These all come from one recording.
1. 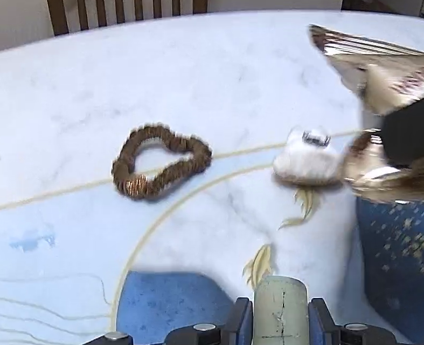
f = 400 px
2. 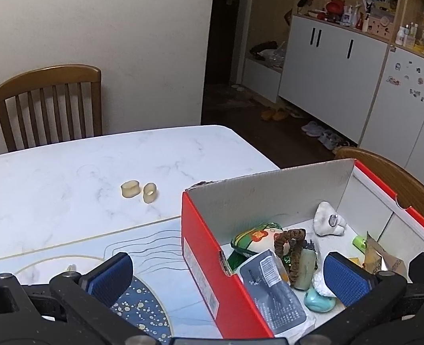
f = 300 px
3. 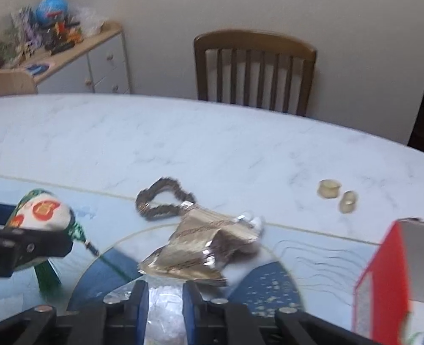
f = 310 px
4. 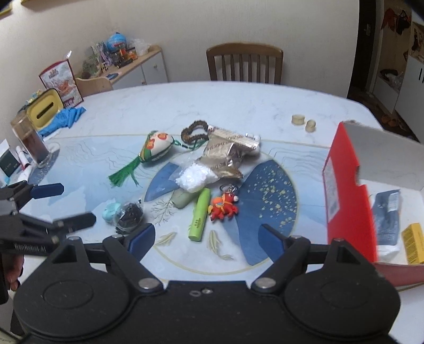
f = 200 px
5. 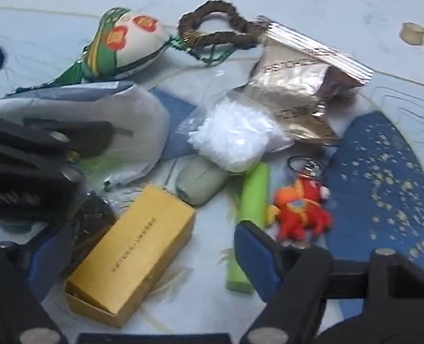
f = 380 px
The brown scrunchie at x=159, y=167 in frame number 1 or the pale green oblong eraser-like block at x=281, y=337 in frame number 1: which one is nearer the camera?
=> pale green oblong eraser-like block
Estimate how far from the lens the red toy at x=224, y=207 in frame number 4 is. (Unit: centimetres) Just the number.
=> 27.5
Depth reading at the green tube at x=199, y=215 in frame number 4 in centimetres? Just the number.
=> 27.0
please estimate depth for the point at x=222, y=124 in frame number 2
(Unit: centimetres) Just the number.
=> 251.0
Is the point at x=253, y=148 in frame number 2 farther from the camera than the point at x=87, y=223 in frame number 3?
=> Yes
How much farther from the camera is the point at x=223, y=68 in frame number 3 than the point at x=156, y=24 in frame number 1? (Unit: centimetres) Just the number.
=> 68.2
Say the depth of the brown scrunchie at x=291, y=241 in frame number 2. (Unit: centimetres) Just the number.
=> 35.9
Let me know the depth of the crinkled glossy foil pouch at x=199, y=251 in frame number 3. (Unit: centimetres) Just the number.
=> 29.2
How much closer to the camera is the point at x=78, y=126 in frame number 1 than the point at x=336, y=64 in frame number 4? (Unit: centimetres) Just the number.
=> 54.9
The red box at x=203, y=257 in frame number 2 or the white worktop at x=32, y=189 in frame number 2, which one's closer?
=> red box
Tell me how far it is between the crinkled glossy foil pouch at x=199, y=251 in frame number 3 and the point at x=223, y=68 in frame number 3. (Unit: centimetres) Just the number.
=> 102.9
